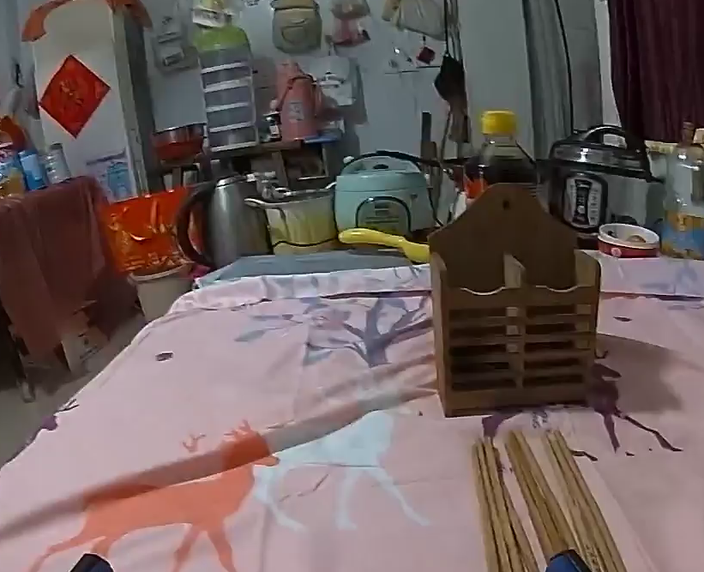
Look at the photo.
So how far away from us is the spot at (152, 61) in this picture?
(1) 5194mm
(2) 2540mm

2

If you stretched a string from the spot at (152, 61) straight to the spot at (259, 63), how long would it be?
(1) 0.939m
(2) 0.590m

2

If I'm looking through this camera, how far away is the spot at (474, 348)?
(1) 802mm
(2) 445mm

2

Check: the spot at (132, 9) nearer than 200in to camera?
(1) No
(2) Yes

2

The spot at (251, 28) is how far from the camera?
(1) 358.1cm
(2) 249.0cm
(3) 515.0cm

2

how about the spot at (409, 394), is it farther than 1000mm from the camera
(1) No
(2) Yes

1

